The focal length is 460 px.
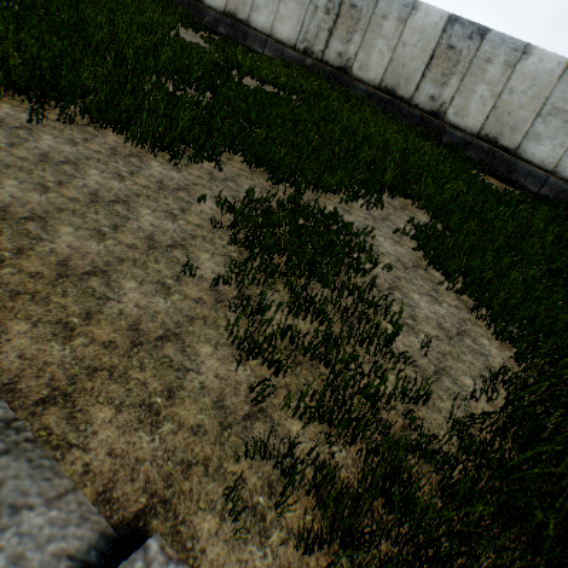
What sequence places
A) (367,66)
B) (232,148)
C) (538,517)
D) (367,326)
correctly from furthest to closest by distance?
(367,66) → (232,148) → (367,326) → (538,517)

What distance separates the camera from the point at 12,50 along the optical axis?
6341mm

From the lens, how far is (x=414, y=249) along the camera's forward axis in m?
7.11

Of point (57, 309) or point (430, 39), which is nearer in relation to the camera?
point (57, 309)

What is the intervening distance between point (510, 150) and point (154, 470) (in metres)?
13.8

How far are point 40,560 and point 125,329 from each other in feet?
5.80

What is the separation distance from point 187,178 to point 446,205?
5265mm

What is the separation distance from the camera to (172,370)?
12.3ft

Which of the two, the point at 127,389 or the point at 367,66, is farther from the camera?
the point at 367,66

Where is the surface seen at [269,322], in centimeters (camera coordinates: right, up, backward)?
(-13, -33, -426)

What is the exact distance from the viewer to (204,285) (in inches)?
186

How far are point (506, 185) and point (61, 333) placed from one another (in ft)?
44.2

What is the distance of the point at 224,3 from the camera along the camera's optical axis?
1690 centimetres

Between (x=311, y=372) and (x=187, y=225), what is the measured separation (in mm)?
2418

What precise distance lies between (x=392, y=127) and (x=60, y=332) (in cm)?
1177

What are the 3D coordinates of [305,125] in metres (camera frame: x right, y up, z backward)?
(0.49, 3.67, -10.13)

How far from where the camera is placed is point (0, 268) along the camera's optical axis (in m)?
3.98

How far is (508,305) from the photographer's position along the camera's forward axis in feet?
20.7

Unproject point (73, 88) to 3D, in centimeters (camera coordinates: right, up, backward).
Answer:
(-319, 298, -673)

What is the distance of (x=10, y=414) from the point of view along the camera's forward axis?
3.05m

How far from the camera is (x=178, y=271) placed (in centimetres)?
476

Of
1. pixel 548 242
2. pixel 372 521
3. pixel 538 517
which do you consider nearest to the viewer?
pixel 372 521
